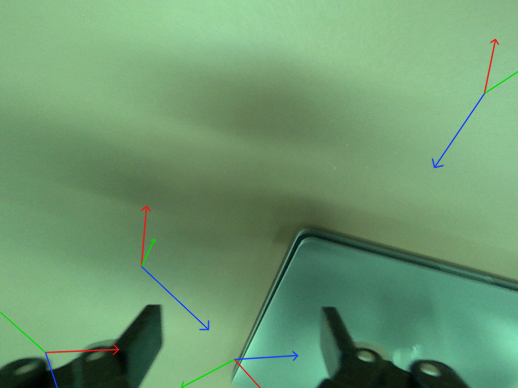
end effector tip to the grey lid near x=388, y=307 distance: 17.9 cm
